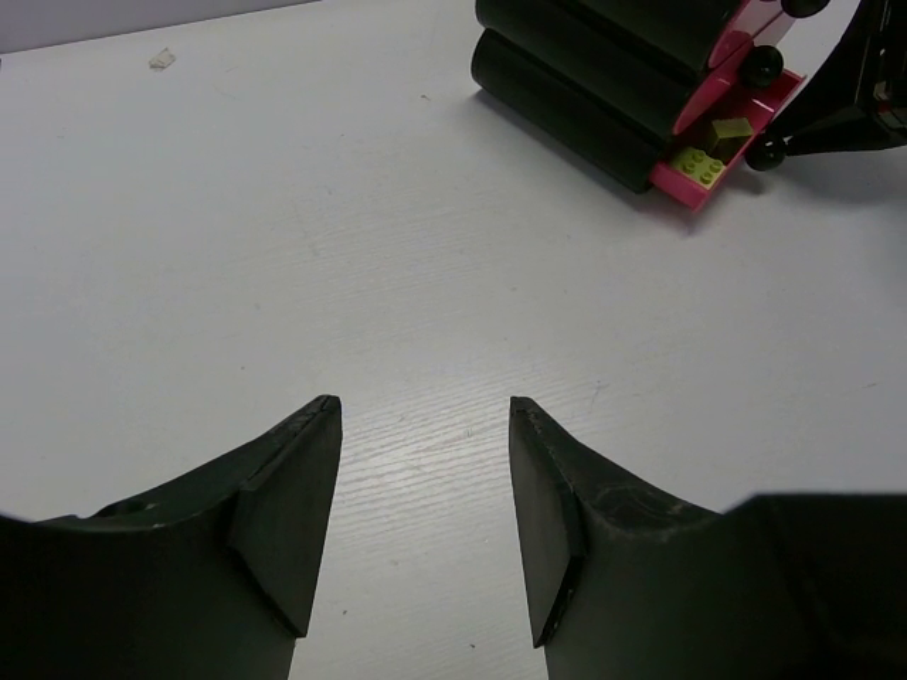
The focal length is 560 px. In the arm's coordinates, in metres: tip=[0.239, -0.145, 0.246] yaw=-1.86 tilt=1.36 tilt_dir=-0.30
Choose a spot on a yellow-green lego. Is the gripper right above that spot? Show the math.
Yellow-green lego: at (703, 169)
Going straight down, the gripper lands at: (420, 539)
Offset right in the picture ≈ 0.220 m
Offset up in the picture ≈ 0.277 m
Picture right, in the arm's axes = (cos(yaw), sin(yaw)) = (cos(-1.86), sin(-1.86)) = (-0.285, -0.958)
Picture up, in the arm's axes = (-sin(yaw), cos(yaw)) = (0.958, -0.285)
Move = offset right * picture right + offset up * picture up = 0.220 * (-0.285, -0.958) + 0.277 * (0.958, -0.285) = (0.203, -0.290) m
New position = tip + move = (0.239, -0.145) + (0.203, -0.290) = (0.442, -0.435) m
Distance to move = sqrt(0.203^2 + (-0.290)^2) = 0.354 m
Lined up (within 0.02 m)? 0.354 >= 0.02, so no
